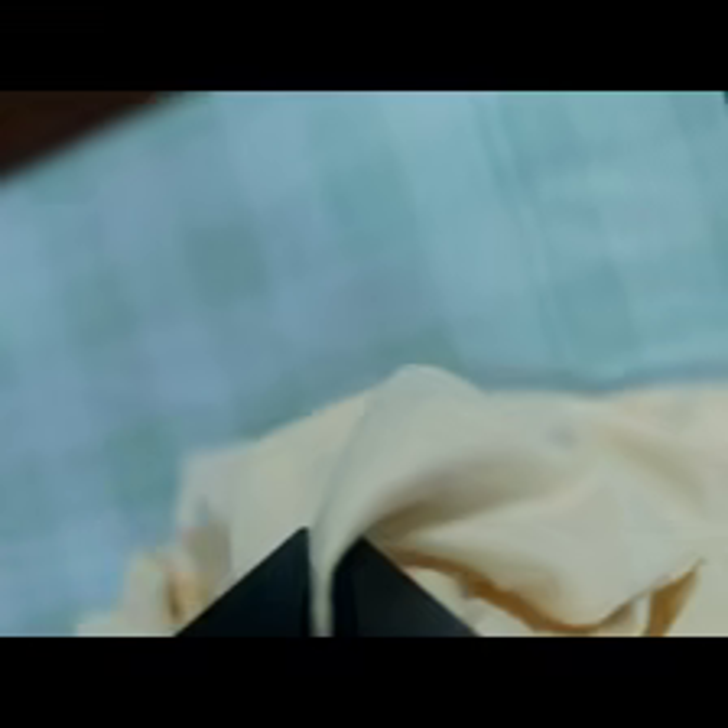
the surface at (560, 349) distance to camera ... 35.4 centimeters.
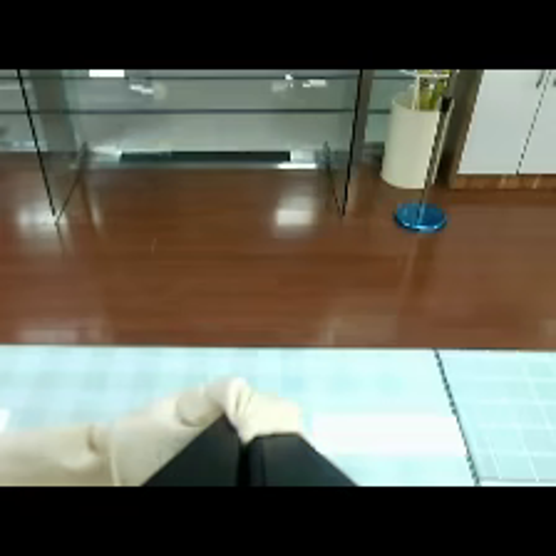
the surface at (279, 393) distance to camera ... 89.2 centimeters.
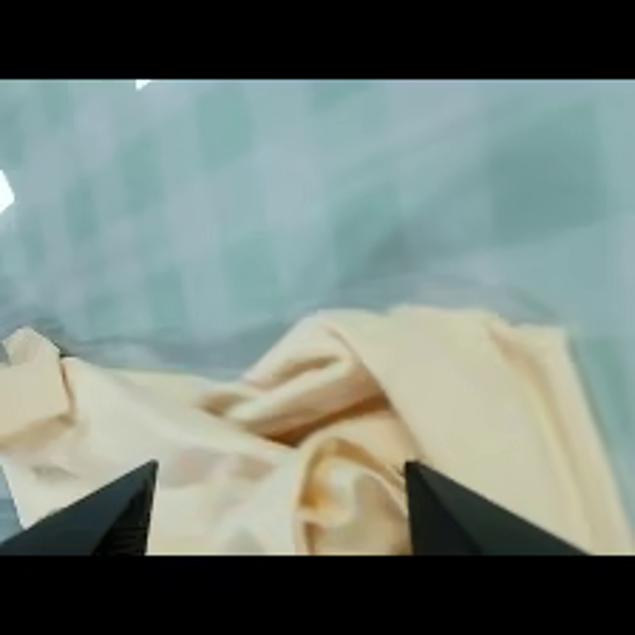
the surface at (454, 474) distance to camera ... 25.1 centimeters.
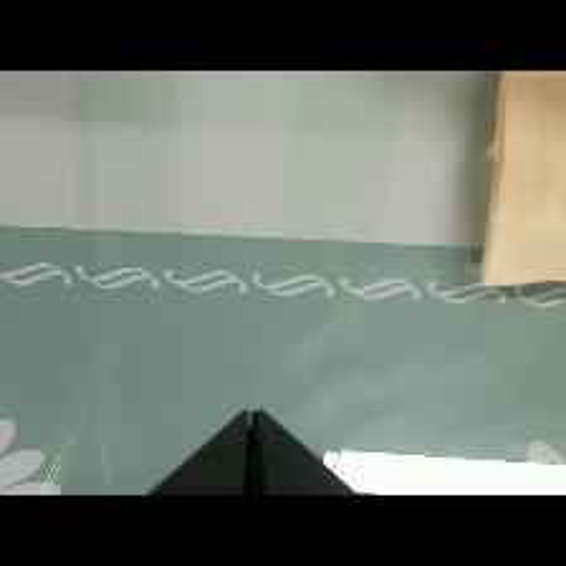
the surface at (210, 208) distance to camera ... 23.4 centimeters.
